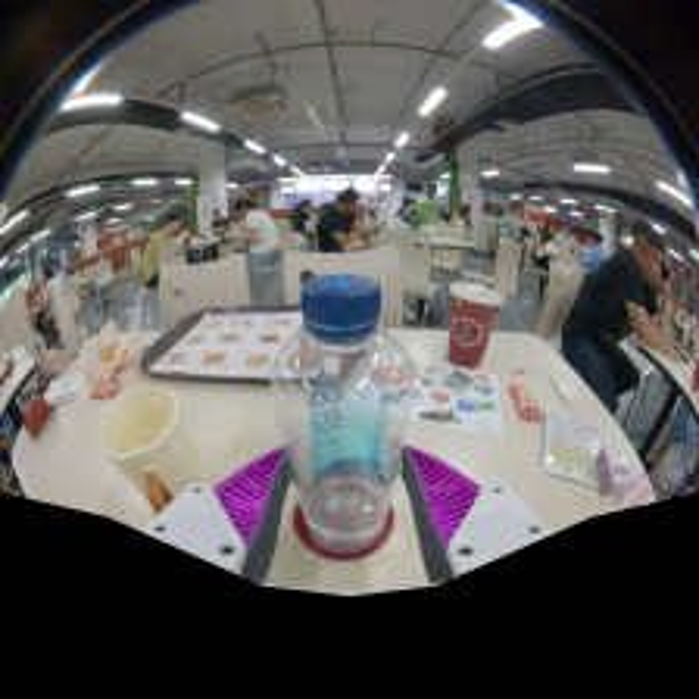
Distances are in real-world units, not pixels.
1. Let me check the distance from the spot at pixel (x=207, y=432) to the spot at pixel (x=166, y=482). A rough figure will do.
Roughly 6 inches
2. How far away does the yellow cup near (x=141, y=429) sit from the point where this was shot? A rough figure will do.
Roughly 8 inches
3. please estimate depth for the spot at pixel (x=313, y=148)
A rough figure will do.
Roughly 235 inches
